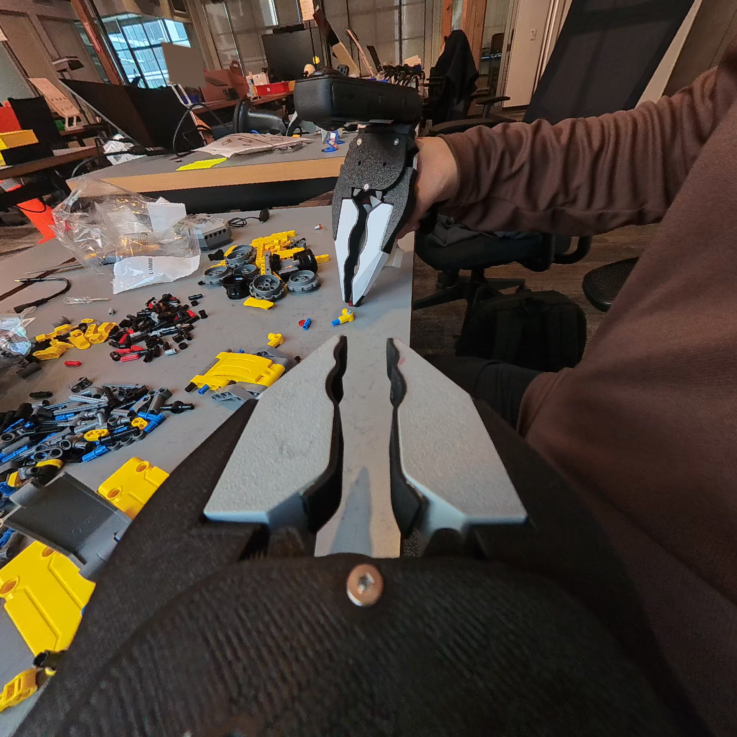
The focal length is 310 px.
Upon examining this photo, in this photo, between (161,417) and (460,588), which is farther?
(161,417)

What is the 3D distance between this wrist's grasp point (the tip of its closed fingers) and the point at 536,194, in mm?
304

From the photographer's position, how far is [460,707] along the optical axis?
39mm

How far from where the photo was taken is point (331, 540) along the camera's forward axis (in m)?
0.168

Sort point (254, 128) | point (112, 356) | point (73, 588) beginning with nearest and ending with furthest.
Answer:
1. point (73, 588)
2. point (112, 356)
3. point (254, 128)

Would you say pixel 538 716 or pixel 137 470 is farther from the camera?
pixel 137 470

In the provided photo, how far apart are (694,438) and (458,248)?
850 millimetres

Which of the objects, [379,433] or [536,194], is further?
[536,194]

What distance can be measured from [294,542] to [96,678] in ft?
0.100

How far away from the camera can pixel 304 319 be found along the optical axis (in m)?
0.323

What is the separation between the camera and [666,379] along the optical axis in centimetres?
15.9

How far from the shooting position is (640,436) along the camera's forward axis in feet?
0.537

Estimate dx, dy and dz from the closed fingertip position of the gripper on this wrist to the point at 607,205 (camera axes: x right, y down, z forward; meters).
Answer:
(0.254, -0.158, 0.175)

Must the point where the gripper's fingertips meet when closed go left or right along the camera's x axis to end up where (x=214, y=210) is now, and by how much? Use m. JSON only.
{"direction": "left", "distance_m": 0.348}

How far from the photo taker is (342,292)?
34.2 cm

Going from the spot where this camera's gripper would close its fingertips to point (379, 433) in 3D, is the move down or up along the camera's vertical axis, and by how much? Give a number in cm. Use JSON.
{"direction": "down", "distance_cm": 6.0}

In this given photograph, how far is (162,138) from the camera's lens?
817 mm

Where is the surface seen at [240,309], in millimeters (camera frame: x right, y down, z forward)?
(-147, -68, 357)

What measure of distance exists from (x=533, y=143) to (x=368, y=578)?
1.308 ft

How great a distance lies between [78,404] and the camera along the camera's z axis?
255mm

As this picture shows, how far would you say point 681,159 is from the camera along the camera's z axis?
0.290 meters

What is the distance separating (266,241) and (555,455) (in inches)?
18.96

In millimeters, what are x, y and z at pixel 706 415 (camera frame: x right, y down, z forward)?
(151, 21, 138)

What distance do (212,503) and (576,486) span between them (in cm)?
21.2

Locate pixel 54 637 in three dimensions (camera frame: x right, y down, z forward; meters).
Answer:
(-0.122, 0.104, 0.120)

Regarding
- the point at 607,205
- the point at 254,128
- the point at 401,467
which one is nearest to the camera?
the point at 401,467

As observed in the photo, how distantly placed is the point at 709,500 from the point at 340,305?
30.2 cm
